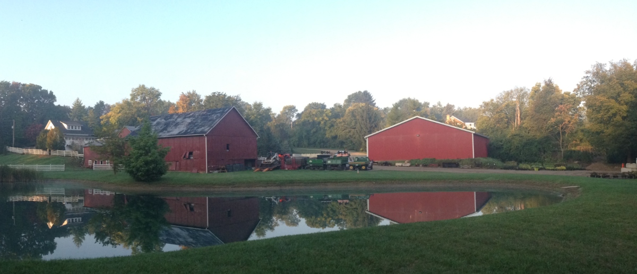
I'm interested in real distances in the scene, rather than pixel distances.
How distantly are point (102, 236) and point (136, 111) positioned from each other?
68909mm

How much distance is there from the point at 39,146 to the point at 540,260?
238ft

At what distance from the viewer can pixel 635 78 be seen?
1620 inches

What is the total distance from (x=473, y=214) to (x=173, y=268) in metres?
12.2

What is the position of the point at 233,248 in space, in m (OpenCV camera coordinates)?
(-1.84, 2.43, 9.01)

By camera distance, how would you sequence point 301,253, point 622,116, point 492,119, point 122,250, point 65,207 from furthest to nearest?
point 492,119
point 622,116
point 65,207
point 122,250
point 301,253

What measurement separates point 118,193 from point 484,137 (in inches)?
1564

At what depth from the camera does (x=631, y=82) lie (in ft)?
128

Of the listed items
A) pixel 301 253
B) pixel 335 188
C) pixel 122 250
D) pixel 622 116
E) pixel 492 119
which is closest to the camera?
pixel 301 253

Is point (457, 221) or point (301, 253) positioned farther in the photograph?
point (457, 221)

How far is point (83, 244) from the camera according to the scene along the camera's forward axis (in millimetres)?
12945

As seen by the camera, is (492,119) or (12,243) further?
(492,119)

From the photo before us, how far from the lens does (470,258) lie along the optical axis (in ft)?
25.7

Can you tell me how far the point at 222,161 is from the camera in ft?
129

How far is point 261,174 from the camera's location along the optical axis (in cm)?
3428

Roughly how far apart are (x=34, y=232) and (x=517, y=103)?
7204cm

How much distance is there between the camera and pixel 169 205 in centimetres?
2134

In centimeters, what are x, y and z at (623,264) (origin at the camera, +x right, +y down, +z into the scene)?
(542, 227, 738)

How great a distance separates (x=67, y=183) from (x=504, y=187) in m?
34.6

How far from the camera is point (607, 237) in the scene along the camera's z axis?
30.2 ft

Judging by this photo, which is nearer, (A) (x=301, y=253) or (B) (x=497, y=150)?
(A) (x=301, y=253)

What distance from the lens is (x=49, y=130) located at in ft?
208

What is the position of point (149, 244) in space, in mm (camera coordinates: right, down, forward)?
(-5076, 3220, 12461)
